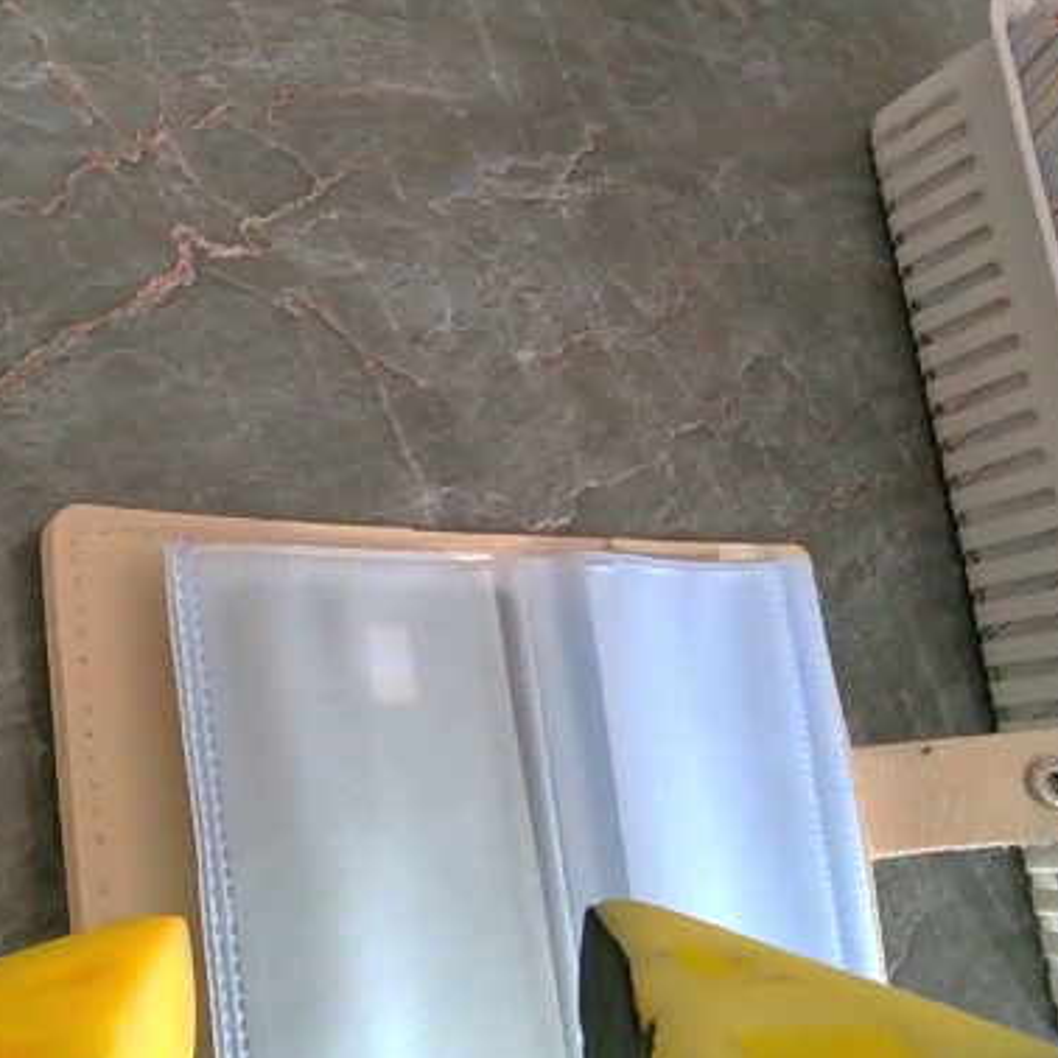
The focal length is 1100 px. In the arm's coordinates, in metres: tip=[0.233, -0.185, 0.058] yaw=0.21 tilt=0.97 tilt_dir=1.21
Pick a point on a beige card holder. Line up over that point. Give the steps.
Beige card holder: pixel (1028, 785)
Spot straight below the gripper: (131, 950)
Gap right in the image ~ 0.179 m
Gap up in the image ~ 0.027 m
Image right, in the arm's axes = (cos(yaw), sin(yaw)) = (cos(0.21), sin(0.21)) = (0.978, 0.208)
Image up, in the arm's axes = (-sin(yaw), cos(yaw)) = (-0.208, 0.978)
Move = gap right * image right + gap up * image up = 0.179 * (0.978, 0.208) + 0.027 * (-0.208, 0.978) = (0.169, 0.064) m
Target = tip + move = (0.233, -0.185) + (0.169, 0.064) = (0.402, -0.121) m
Distance to move = sqrt(0.169**2 + 0.064**2) = 0.181 m
Lined up before moving (within 0.02 m)? 0.181 >= 0.02, so no
